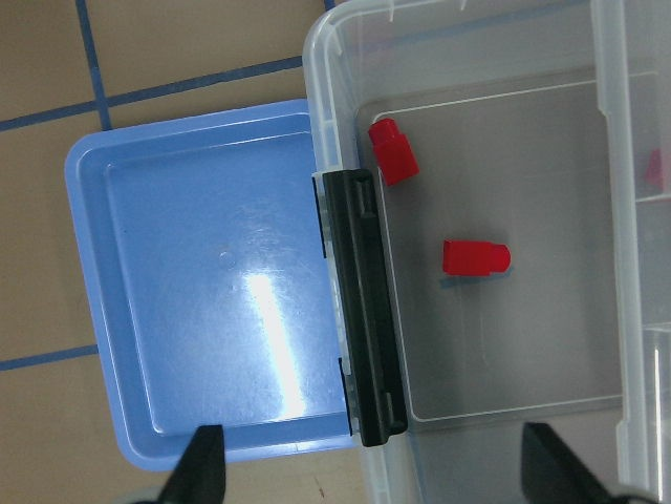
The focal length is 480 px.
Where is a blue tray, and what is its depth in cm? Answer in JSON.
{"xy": [194, 212], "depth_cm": 48.3}
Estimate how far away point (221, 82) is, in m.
0.47
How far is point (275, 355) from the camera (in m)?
0.49
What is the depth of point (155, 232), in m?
0.49
